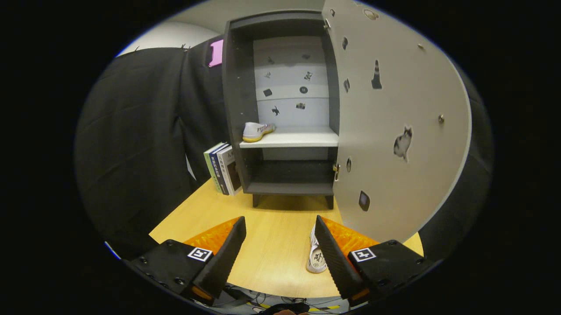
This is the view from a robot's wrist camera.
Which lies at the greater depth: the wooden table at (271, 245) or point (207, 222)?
It's point (207, 222).
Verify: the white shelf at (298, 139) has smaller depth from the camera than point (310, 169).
yes
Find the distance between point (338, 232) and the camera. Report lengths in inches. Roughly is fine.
4 inches from the camera.
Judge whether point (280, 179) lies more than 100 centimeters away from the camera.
no
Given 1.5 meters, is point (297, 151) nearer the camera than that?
yes
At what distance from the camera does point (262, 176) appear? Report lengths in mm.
Somewhere near 594 millimeters.
